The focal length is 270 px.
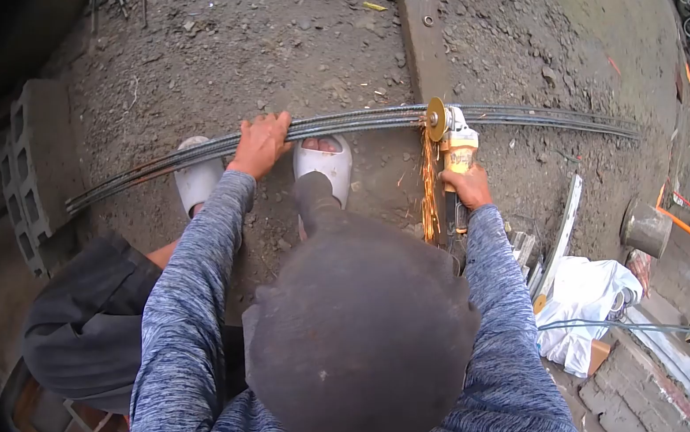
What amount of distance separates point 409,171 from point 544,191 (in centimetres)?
54.0

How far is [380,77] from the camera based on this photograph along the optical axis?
0.545 meters

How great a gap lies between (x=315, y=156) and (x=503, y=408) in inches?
20.25

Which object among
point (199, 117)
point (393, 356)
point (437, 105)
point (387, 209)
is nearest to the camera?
point (393, 356)

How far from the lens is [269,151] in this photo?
1.415 ft

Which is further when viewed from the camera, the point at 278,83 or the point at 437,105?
the point at 278,83

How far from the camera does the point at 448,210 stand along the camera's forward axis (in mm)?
527

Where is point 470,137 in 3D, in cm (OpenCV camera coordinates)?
(23.6, -15.3, 46.2)

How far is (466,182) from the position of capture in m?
0.465

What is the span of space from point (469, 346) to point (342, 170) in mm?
472

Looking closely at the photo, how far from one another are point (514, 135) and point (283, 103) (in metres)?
0.625

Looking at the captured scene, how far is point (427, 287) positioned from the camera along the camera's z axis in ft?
0.341

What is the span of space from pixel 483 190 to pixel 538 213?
0.496m

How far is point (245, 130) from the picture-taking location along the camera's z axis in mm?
443

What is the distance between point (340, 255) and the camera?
0.118 m

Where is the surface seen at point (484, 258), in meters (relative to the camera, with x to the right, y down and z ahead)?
(0.245, 0.075, 0.429)

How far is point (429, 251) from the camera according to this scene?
0.412ft

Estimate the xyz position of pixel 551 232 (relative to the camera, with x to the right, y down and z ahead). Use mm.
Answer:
(765, 54, 793)

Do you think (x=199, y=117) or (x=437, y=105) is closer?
(x=437, y=105)

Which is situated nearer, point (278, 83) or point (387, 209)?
point (278, 83)

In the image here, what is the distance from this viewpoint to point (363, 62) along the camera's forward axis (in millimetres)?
528

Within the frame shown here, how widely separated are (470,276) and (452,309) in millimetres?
403

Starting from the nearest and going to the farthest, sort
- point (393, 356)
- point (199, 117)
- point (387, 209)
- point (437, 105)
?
1. point (393, 356)
2. point (437, 105)
3. point (199, 117)
4. point (387, 209)
